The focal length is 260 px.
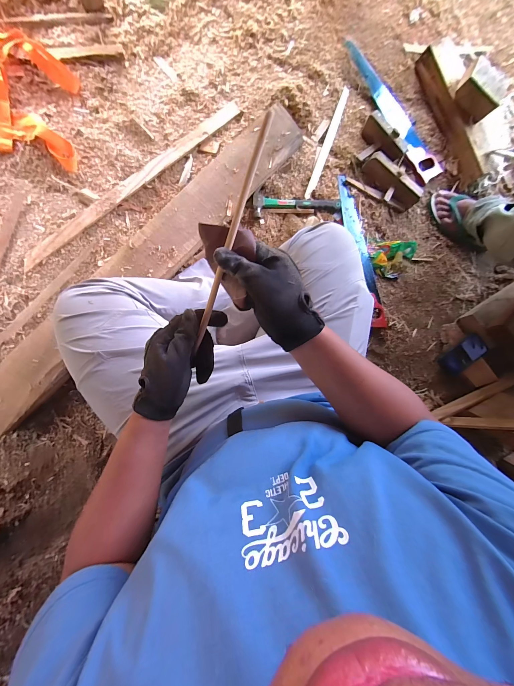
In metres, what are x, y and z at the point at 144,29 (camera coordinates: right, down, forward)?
(-0.307, -0.851, 0.710)

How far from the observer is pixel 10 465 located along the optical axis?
64.9 cm

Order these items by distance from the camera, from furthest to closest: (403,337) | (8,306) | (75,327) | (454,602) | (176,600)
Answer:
(403,337) → (8,306) → (75,327) → (176,600) → (454,602)

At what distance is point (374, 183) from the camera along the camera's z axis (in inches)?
30.93

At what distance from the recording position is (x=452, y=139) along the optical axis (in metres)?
0.831

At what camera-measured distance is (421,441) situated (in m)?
0.325

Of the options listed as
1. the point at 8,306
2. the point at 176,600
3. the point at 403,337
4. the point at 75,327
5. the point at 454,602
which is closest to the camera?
the point at 454,602

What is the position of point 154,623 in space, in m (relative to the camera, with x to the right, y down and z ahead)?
(-0.078, 0.214, 0.199)

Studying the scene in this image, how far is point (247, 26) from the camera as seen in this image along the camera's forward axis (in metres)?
0.747

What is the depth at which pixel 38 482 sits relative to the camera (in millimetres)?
666

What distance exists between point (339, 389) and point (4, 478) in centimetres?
83.7

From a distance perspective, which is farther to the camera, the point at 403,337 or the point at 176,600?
the point at 403,337

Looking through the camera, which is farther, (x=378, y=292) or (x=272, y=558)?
(x=378, y=292)

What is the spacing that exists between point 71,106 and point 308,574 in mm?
1091

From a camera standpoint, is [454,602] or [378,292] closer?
[454,602]

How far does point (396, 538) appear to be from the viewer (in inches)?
7.97

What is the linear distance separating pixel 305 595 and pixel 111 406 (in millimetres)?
411

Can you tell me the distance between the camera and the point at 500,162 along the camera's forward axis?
0.869 meters

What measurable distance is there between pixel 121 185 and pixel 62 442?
690 mm

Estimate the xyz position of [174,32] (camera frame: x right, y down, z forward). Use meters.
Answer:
(-0.231, -0.872, 0.733)

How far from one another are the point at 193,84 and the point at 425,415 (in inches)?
40.03

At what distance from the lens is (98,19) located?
0.686 meters

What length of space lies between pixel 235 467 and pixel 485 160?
1155mm
